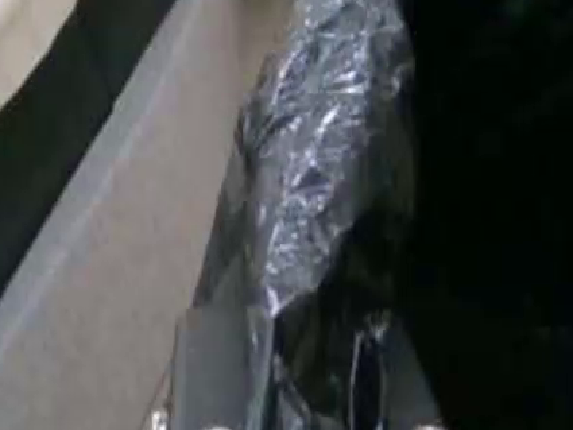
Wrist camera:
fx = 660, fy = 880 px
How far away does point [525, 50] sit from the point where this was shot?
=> About 17.8 cm.
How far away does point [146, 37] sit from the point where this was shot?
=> About 72.2 cm.
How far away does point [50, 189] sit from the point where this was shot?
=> About 54.2 cm.
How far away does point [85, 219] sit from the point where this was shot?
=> About 55.1 cm.
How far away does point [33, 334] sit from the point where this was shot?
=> About 48.4 cm.
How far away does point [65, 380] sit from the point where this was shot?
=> About 51.4 cm.
